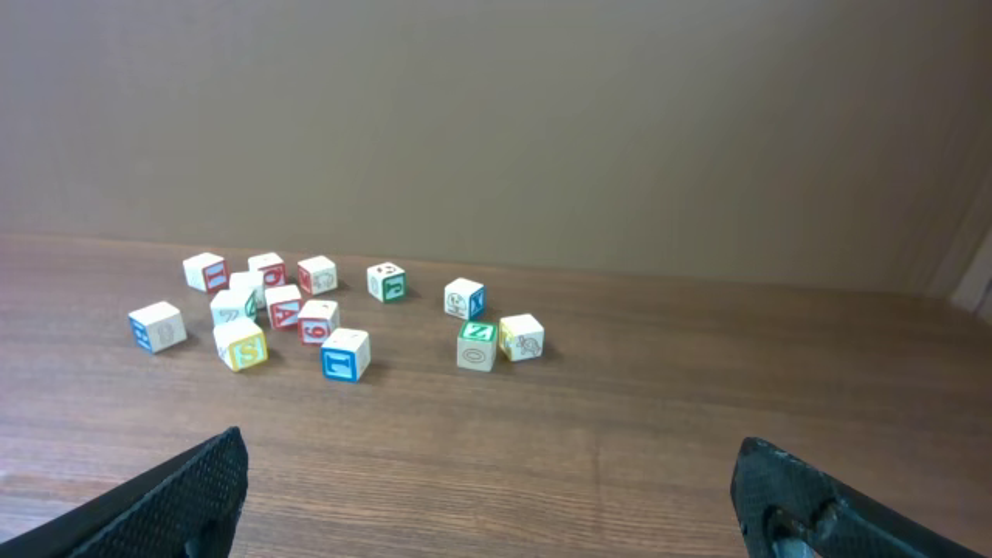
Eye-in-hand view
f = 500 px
Sliding the bird cube at (157, 326) straight sideways in the image until it meets the baseball cube at (521, 332), which direction would it travel: right or left?
Options: right | left
Answer: right
If this shot were printed on clear film and looked at from the front, would the baseball cube at (521, 332) appear on the right or left of the bird cube at (157, 326)?
Options: right | left
Answer: right
